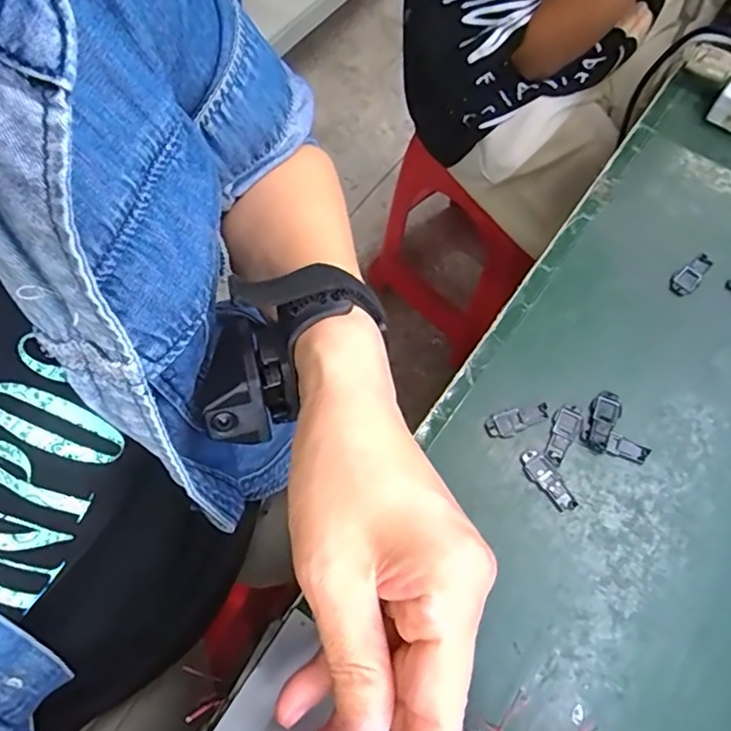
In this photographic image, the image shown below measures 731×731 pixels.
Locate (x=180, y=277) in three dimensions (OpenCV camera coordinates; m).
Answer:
(-0.070, -0.033, 0.217)

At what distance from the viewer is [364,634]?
186 mm

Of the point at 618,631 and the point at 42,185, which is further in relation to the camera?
the point at 618,631

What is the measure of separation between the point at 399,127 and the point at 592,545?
4.228 feet

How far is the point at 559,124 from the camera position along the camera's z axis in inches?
26.56

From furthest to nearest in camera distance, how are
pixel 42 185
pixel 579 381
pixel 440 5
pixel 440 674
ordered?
pixel 440 5 > pixel 579 381 > pixel 440 674 > pixel 42 185

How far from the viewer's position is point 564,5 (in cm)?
58.0

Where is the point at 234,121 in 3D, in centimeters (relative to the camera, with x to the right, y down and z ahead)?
(-6.4, -12.0, 28.1)

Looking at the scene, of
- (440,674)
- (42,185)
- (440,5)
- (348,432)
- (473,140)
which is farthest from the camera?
(473,140)

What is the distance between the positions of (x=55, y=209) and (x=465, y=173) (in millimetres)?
691

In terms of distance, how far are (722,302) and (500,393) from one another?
0.176m

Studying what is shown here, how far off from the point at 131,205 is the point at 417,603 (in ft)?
0.542

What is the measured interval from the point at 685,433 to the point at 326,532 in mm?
268

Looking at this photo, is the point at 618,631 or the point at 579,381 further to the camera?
the point at 579,381

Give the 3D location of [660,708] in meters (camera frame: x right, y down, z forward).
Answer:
(0.150, 0.174, 0.291)

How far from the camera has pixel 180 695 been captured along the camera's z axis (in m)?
0.457

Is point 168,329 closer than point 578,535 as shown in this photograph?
Yes

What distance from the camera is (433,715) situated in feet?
0.560

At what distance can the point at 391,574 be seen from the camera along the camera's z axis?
184mm

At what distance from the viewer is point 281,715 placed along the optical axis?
20.0 cm

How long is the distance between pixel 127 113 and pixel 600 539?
1.031ft

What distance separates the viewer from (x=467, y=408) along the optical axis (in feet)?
1.178

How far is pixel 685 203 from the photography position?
42.8 centimetres
